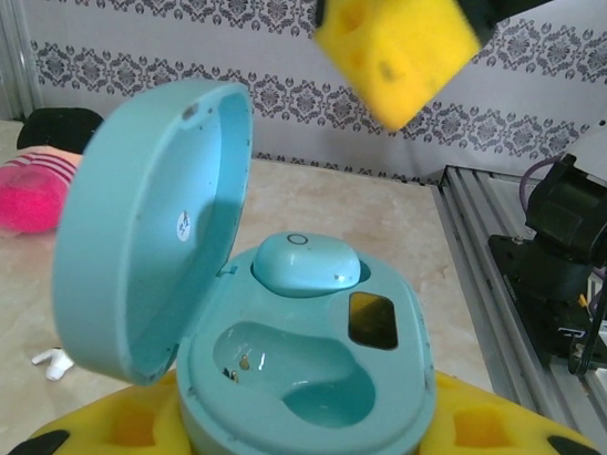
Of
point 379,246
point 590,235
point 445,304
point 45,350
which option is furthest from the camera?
point 379,246

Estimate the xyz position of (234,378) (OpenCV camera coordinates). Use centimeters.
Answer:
(-1.0, 2.3, 6.5)

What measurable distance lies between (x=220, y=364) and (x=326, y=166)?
2.334ft

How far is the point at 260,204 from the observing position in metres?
0.567

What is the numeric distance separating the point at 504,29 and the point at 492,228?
0.951 ft

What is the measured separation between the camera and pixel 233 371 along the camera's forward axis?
0.218 feet

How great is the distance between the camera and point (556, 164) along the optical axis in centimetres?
40.1

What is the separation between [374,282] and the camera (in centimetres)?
8.6

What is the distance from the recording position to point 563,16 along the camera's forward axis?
1.985 ft

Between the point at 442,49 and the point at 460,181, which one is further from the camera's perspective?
the point at 460,181

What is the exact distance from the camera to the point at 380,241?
528mm

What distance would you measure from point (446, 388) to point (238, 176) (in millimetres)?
59

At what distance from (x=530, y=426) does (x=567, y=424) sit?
35.5 cm

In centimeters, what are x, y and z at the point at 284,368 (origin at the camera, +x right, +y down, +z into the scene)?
(-0.3, 2.3, 7.0)

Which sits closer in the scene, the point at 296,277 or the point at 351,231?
the point at 296,277

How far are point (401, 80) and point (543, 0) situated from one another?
0.233 feet

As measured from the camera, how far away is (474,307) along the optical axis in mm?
462

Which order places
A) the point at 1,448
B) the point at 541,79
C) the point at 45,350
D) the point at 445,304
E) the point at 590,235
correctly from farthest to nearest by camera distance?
the point at 541,79 → the point at 445,304 → the point at 590,235 → the point at 45,350 → the point at 1,448

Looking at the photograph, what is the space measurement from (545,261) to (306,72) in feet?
1.446

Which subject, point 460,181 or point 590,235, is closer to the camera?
point 590,235

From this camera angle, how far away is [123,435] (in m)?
0.068

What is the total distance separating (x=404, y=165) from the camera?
2.450 ft

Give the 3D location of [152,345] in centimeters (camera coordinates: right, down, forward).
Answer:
(-2.4, 1.9, 7.0)
